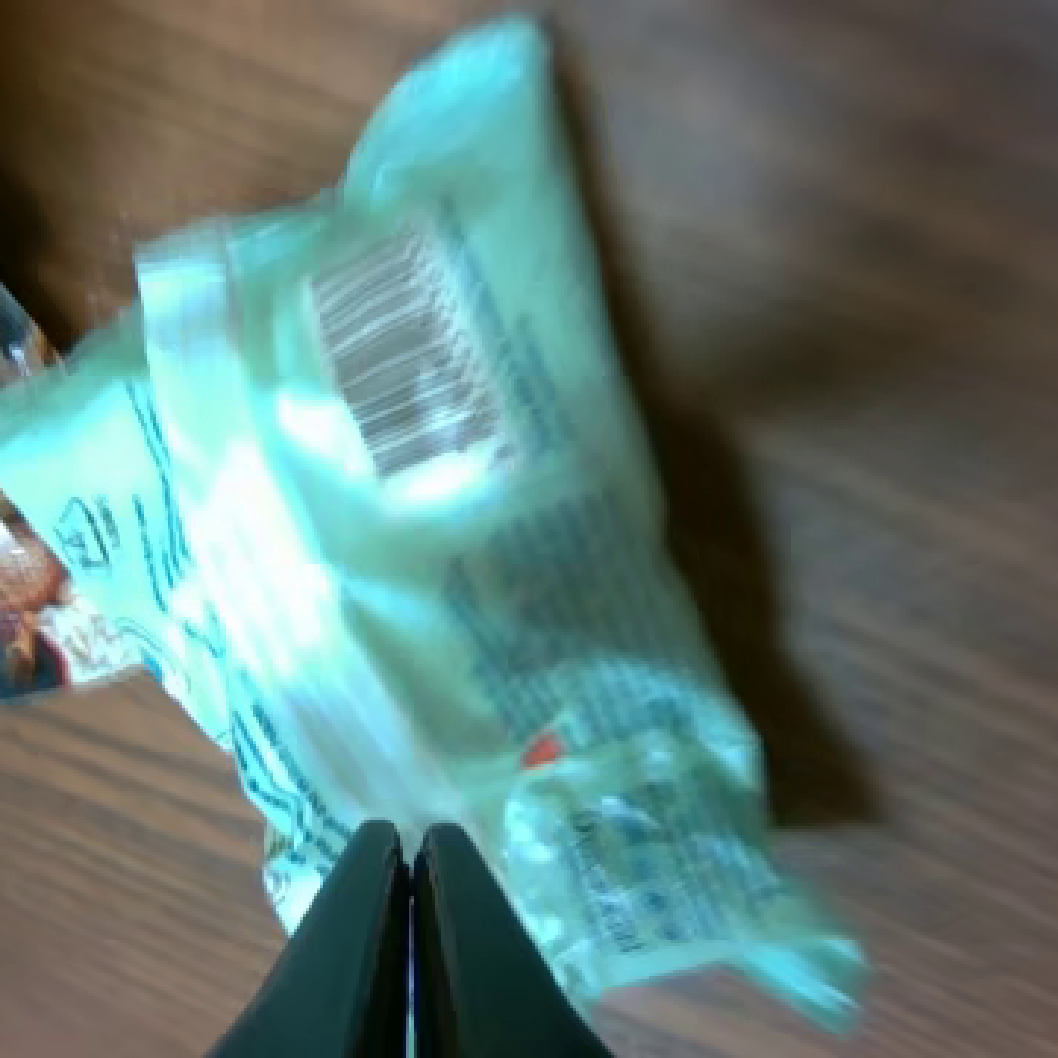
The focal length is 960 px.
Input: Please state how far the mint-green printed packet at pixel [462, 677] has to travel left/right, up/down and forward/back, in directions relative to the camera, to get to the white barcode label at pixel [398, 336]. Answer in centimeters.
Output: left by 0.7 cm; up by 3.5 cm; back by 0.9 cm
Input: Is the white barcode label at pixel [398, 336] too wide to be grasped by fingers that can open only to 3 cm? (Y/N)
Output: N
